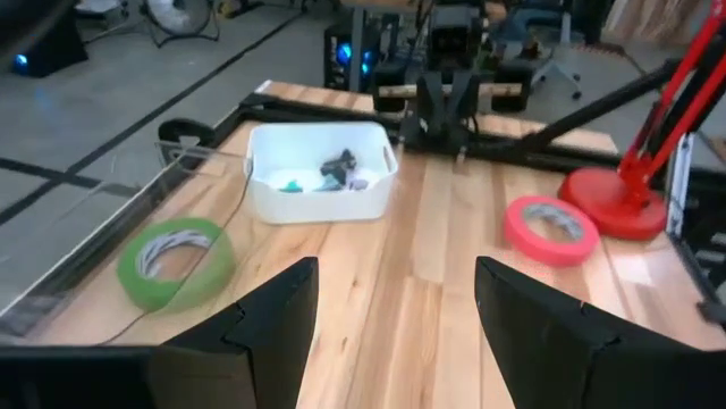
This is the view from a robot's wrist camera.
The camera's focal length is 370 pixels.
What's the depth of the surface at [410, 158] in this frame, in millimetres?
It's 646 millimetres away.
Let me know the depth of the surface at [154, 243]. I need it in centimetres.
Somewhere near 43.2 centimetres.
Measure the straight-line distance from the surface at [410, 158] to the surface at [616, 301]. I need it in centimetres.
About 36.5 centimetres apart.
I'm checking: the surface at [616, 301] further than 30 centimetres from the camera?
Yes.
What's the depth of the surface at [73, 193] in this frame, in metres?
Roughly 1.749 metres from the viewpoint.
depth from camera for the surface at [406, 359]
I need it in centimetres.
I'd say 36.8 centimetres.
